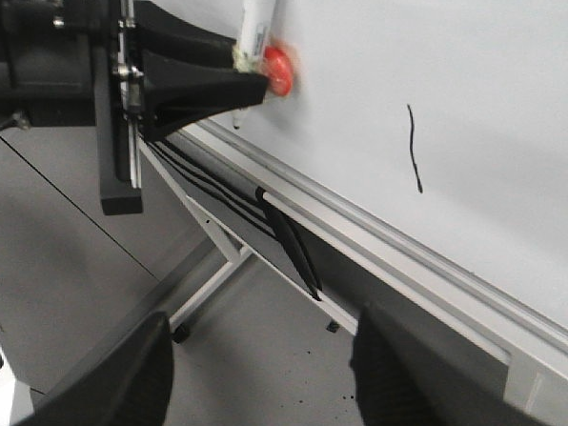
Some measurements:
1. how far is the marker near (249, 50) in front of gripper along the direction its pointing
17.2 centimetres.
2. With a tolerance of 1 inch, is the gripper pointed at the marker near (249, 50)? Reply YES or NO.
NO.
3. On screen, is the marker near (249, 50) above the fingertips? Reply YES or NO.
YES.
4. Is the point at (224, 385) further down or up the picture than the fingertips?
Down.
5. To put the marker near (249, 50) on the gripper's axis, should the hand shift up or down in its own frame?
Up.
